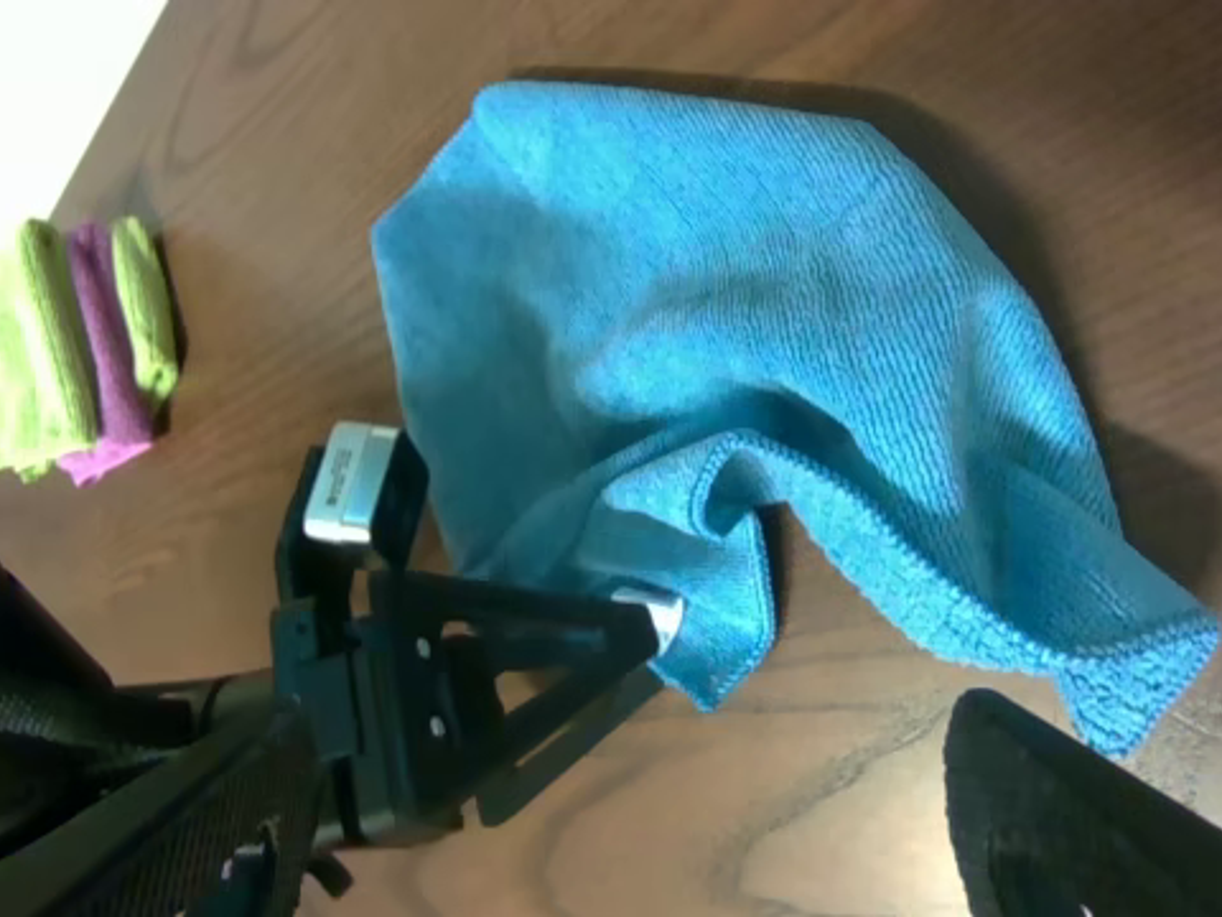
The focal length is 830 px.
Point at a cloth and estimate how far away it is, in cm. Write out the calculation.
Pixel: (29, 373)
Endpoints: (21, 228), (36, 475)
Apparent span = sqrt((36 - 21)^2 + (475 - 228)^2) = 247 px
Real span ≈ 16.8 cm
Depth = focal length * real span / apparent span = 830 * 16.8 / 247 = 56.5 cm
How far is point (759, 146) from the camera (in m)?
0.231
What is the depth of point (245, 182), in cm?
48.1
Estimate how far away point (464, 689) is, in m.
0.221
